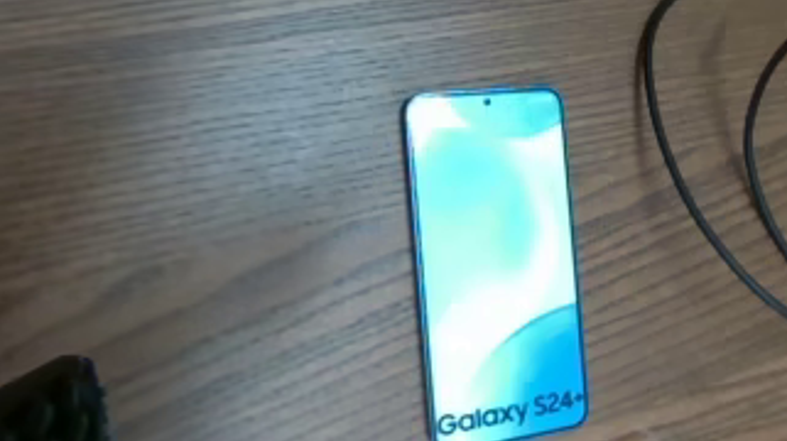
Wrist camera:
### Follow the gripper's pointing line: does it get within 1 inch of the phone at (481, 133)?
no

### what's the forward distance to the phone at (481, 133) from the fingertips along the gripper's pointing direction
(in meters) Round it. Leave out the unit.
0.25

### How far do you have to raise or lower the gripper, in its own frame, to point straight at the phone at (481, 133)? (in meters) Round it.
down by 0.09

